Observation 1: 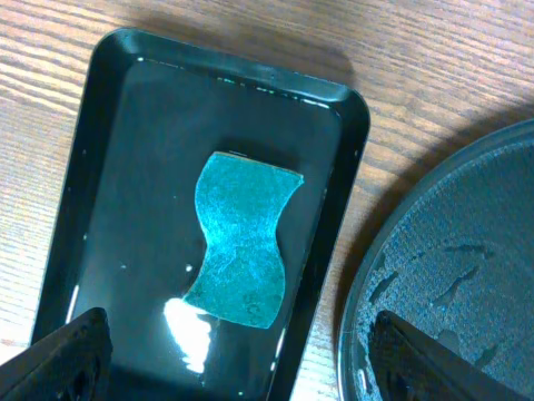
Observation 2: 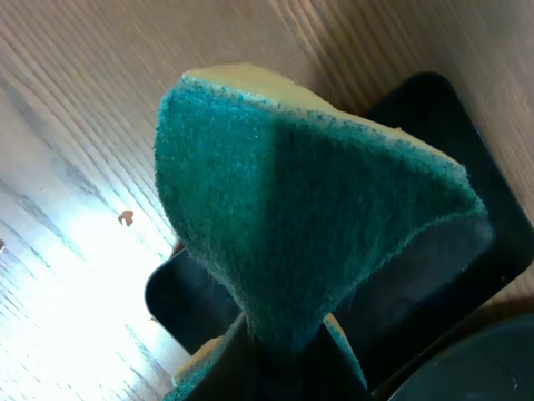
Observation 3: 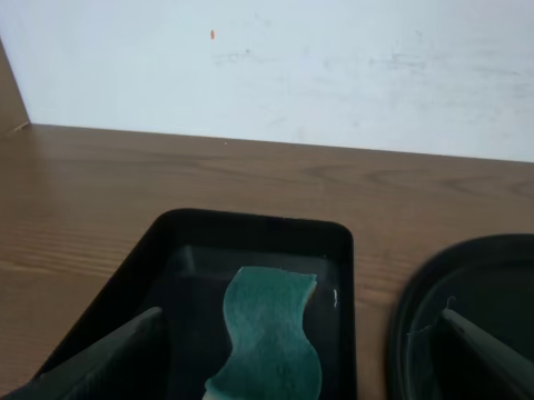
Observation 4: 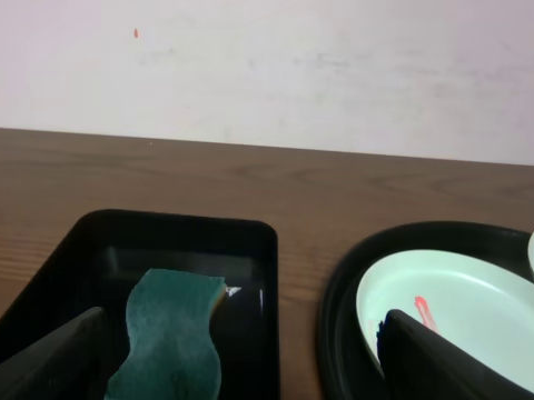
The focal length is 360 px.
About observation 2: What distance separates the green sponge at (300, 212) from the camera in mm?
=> 71 millimeters from the camera.
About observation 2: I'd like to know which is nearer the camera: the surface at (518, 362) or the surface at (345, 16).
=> the surface at (345, 16)
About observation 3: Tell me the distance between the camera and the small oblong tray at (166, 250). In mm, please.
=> I'd say 365 millimeters.
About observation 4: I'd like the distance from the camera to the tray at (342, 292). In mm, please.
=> Close to 323 millimeters.
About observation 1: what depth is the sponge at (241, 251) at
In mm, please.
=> Around 256 millimeters.
